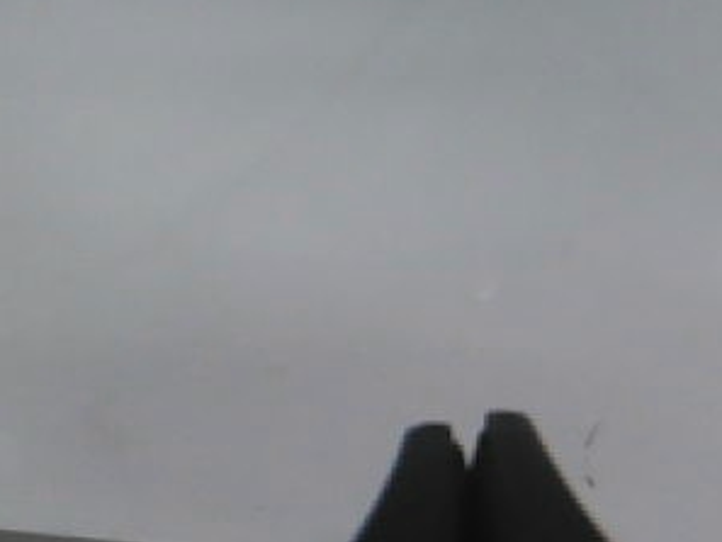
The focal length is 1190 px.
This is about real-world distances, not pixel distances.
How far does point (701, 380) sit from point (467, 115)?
55 mm

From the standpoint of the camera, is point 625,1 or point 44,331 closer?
point 625,1

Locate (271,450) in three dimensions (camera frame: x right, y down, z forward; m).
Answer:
(-0.014, 0.029, 0.196)

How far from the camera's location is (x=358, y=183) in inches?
7.47

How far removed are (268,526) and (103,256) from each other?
5.1 cm

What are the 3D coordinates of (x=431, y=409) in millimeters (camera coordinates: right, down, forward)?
(11, 22, 190)

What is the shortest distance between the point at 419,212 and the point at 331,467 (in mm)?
43

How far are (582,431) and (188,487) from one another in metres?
0.064

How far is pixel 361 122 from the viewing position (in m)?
0.189

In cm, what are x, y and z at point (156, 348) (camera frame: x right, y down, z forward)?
(-3.3, 1.2, 19.9)

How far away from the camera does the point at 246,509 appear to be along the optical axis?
196mm

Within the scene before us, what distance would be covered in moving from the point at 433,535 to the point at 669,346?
99 mm

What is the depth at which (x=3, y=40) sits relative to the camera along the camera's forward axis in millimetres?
200

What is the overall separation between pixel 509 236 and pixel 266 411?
0.048m

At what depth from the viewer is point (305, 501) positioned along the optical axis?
194 mm

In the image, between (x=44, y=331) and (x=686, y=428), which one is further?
(x=44, y=331)

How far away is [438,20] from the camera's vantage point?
7.26 inches

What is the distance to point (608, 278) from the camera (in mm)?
182

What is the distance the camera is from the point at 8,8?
200mm

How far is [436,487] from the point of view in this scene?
0.098 meters

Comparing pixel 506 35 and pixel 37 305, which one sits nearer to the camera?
pixel 506 35
